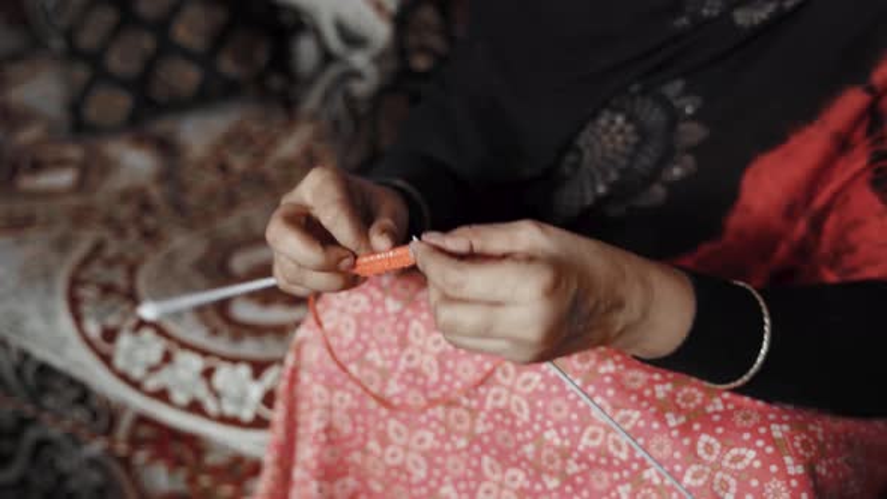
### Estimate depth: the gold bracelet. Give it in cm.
60.8

